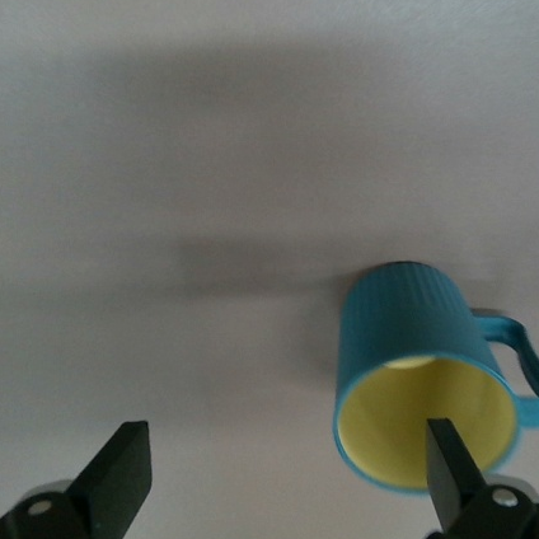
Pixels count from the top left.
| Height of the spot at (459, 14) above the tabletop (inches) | 0 |
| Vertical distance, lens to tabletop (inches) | 10 |
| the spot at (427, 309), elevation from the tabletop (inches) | 2 |
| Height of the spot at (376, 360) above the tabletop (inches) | 4 |
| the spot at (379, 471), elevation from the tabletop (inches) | 4 |
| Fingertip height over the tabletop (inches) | 5 |
